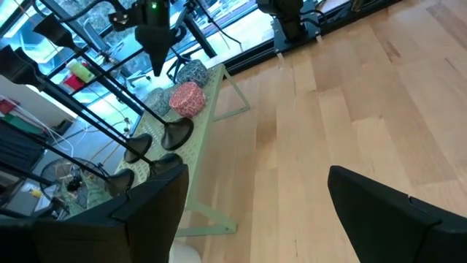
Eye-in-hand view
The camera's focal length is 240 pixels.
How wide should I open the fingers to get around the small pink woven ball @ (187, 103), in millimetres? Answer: I'd estimate 60 mm.
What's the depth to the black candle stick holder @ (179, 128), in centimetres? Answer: It's 40.8 cm away.
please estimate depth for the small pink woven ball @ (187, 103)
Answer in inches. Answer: Around 16.1 in.
